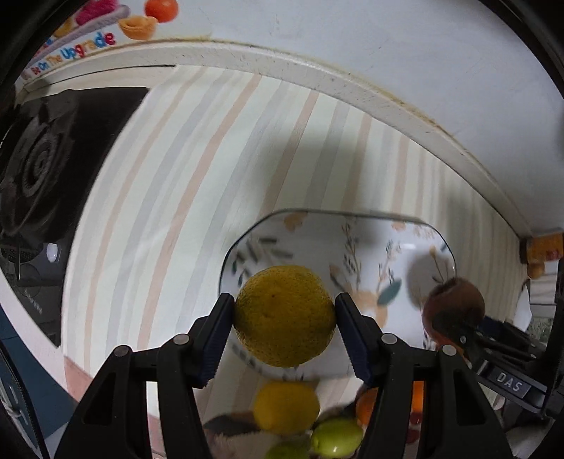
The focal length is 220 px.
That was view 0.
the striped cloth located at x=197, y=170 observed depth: 21 cm
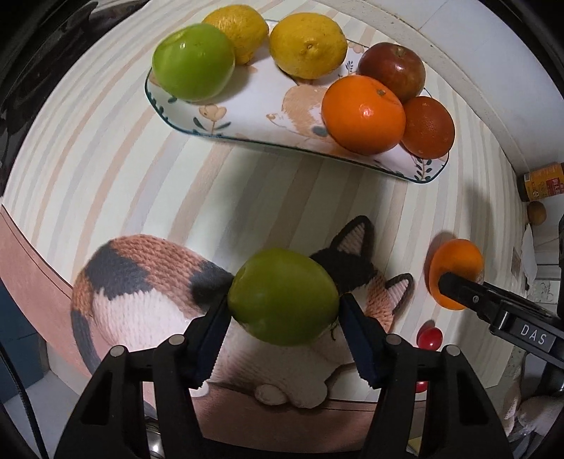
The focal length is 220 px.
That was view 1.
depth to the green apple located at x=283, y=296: 9 cm
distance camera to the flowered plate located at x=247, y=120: 14 cm
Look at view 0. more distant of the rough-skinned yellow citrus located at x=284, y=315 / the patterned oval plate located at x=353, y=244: the patterned oval plate
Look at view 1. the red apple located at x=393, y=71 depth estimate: 12 cm
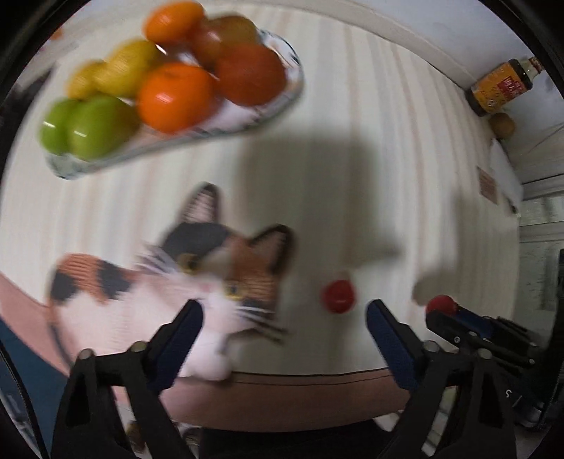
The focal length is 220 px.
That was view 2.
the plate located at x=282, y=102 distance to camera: 15 cm
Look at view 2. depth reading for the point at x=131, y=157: 14 cm
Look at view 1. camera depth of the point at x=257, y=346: 14 cm
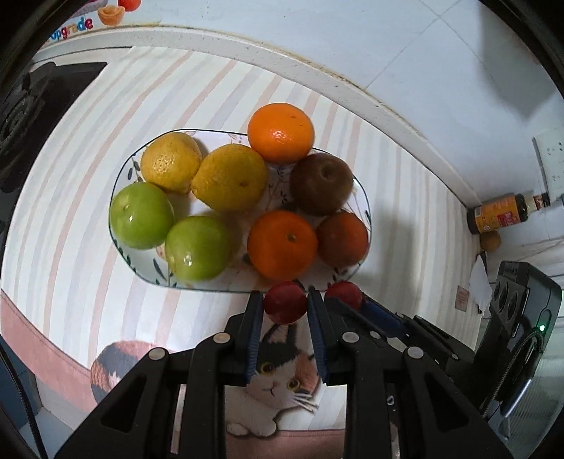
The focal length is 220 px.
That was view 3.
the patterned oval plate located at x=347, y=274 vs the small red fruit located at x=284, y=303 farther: the patterned oval plate
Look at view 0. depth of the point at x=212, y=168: 21 cm
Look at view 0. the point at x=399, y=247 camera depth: 22 cm
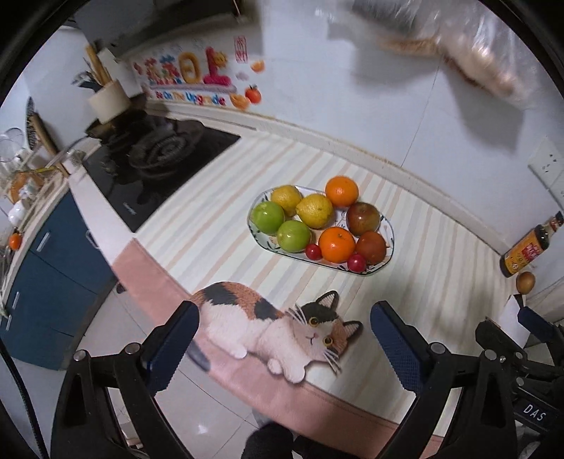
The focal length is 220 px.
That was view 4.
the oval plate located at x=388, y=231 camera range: 38 cm
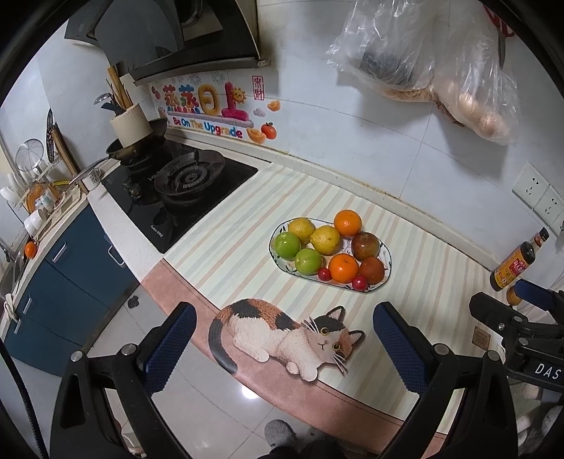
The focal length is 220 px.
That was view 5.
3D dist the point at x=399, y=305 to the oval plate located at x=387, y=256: 12 cm
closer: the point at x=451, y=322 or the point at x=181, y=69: the point at x=451, y=322
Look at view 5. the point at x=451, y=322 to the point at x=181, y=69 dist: 105 cm
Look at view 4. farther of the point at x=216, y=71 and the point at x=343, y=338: the point at x=216, y=71
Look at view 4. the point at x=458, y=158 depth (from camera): 33 cm
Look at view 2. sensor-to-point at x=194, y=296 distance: 16 cm
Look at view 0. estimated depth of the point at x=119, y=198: 19 cm
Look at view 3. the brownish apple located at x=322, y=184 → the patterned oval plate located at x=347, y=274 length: 10 cm
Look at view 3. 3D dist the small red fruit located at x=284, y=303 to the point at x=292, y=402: 17 cm
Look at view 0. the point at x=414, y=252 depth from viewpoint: 22 cm
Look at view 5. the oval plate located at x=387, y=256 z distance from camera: 45 cm
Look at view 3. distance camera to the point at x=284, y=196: 23 cm
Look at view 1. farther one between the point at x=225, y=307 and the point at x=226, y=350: the point at x=226, y=350
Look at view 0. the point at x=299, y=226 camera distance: 20 cm
